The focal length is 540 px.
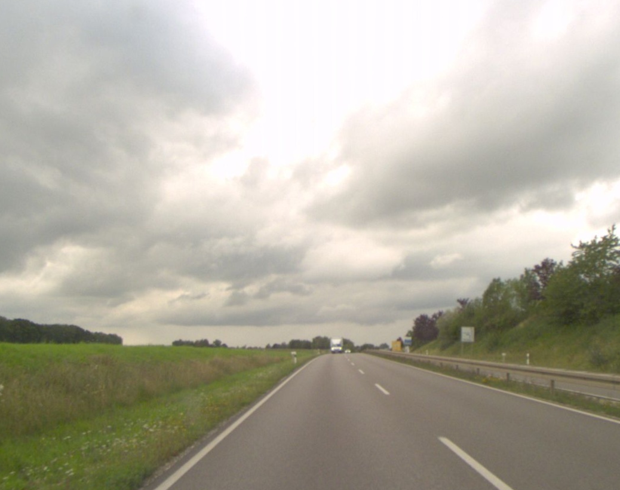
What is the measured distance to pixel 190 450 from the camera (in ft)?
27.2

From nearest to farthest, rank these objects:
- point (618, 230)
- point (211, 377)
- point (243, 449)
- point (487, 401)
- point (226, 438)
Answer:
point (243, 449)
point (226, 438)
point (487, 401)
point (211, 377)
point (618, 230)

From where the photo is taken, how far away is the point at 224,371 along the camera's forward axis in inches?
1132

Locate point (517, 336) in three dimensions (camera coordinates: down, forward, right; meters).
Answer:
(11.20, 64.60, 25.32)

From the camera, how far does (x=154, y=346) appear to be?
28397 mm

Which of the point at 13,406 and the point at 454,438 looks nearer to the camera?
the point at 454,438

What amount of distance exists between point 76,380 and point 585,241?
5197 cm

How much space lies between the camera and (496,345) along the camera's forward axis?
66832 millimetres

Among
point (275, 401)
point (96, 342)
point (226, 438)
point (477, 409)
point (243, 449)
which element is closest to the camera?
point (243, 449)

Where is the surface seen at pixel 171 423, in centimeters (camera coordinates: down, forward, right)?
(378, 1101, -292)

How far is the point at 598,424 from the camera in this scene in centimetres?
971

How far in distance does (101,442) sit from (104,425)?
7.47 feet

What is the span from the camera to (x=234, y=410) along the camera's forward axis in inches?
503

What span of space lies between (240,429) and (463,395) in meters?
7.80

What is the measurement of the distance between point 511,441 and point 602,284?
161ft

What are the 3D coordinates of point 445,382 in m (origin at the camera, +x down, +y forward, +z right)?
(5.36, 20.46, 5.31)

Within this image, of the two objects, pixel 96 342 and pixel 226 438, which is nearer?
pixel 226 438

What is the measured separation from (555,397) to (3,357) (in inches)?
587

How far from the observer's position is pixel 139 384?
55.7ft

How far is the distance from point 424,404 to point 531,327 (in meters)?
57.0

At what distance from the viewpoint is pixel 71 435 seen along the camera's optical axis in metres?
10.4

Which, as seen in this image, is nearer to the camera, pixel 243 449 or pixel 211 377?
pixel 243 449

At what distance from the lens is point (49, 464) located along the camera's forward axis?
25.9 feet
